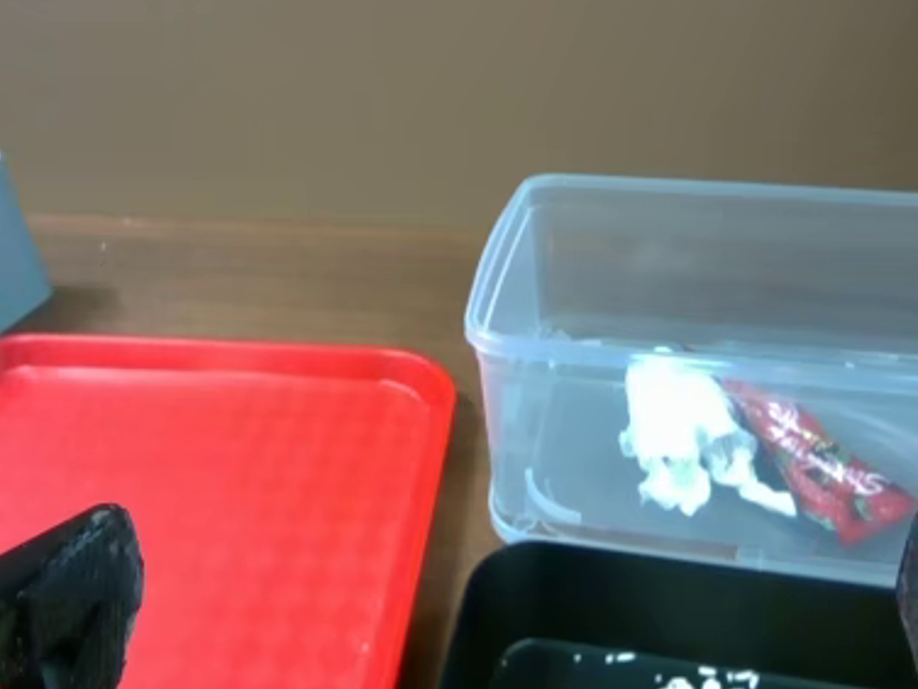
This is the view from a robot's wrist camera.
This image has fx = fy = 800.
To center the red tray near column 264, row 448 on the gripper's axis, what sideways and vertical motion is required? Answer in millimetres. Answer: 128 mm to the left, then 180 mm down.
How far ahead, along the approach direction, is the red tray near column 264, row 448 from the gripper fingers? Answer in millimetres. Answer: ~245 mm.
